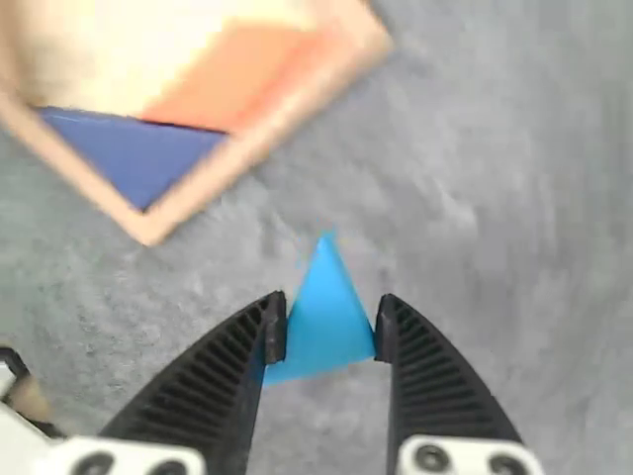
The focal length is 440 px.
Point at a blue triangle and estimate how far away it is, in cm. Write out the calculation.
Location: (139, 155)
Endpoints: (120, 192), (132, 119)
Size in pixels = √((132 − 120)² + (192 − 119)²) = 74 px
Actual size ≈ 2.9 cm
Depth = focal length × actual size ÷ size in pixels = 440 × 2.9 ÷ 74 = 17.2 cm
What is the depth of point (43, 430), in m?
0.230
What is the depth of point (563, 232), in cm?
18.8
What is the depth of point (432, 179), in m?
0.177
